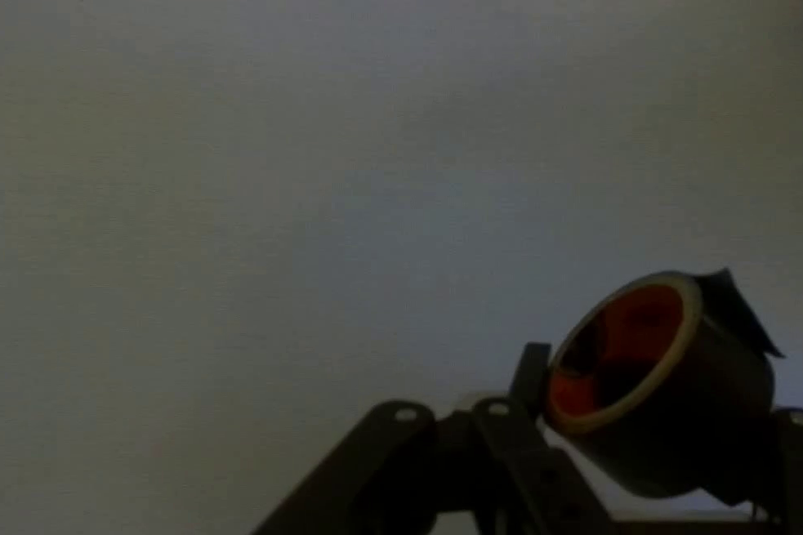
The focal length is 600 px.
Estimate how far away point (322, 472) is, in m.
0.104
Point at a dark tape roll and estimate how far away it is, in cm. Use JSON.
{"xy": [658, 399], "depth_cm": 12.6}
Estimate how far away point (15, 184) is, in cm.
26.1
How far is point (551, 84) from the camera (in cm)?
25.3
